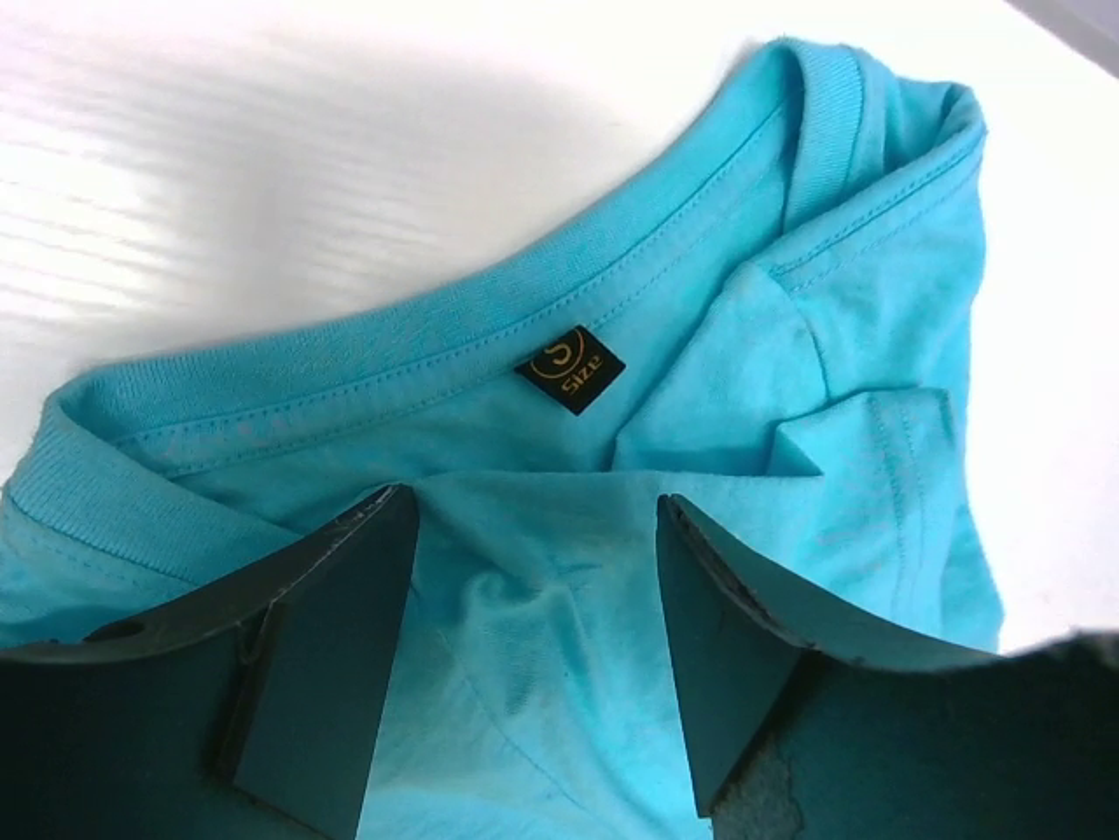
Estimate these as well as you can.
Would tapping the turquoise t-shirt at [778, 280] from the left move it closer to the middle of the image?
Answer: No
Relative to the turquoise t-shirt at [778, 280], is steering to the right a move away from or toward it?
Answer: Toward
